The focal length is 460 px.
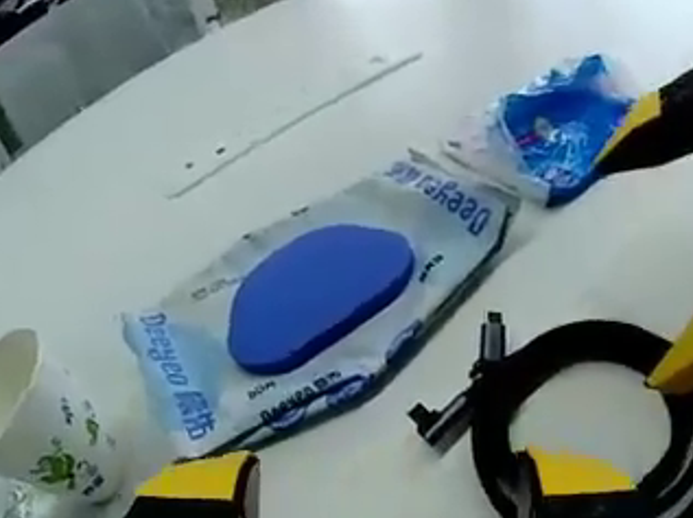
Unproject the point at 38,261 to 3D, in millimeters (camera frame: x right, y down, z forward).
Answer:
(-322, 1, 405)

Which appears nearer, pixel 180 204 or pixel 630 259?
pixel 630 259

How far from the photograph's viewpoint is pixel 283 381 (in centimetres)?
21.6

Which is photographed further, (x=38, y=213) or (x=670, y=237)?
(x=38, y=213)

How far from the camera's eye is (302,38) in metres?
0.62

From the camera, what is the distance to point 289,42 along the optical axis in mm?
625

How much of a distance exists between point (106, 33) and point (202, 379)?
109.4 cm

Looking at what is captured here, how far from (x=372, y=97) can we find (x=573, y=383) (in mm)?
322

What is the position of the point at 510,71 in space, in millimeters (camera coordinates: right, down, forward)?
(150, -175, 385)

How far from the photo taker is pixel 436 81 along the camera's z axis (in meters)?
0.40

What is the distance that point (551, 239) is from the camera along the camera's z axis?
236 mm

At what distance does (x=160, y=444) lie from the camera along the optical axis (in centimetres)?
21.6

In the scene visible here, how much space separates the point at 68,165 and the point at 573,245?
64.8 cm

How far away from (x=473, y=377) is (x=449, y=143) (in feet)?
0.64

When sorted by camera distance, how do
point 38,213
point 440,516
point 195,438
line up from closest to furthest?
point 440,516 < point 195,438 < point 38,213

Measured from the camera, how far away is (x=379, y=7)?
0.64 m

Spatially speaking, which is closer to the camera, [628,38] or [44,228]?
[628,38]

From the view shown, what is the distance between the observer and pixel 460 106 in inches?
14.23

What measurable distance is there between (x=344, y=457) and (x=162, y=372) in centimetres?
10.5

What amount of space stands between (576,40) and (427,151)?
0.820 ft

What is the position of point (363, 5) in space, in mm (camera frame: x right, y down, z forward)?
(24, -415, 678)

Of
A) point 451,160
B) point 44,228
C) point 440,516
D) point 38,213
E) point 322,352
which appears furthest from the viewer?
point 38,213

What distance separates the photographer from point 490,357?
183 millimetres
